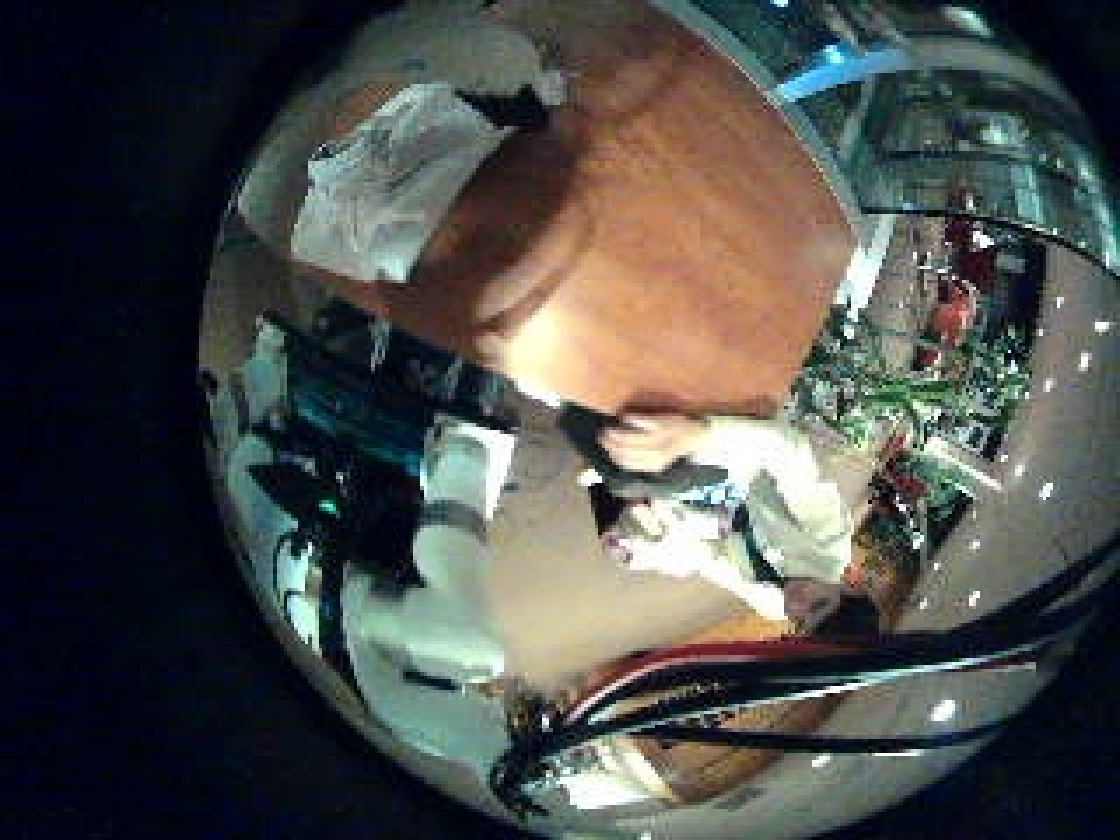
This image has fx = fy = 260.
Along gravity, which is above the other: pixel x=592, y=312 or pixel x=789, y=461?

pixel x=789, y=461

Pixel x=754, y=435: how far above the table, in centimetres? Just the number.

4.6

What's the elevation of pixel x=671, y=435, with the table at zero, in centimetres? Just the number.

4.7

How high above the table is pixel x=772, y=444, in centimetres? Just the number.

6.1

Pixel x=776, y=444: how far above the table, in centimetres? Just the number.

6.3

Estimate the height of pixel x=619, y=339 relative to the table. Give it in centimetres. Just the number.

0.0

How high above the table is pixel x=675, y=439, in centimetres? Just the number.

4.9

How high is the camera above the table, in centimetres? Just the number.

34.3

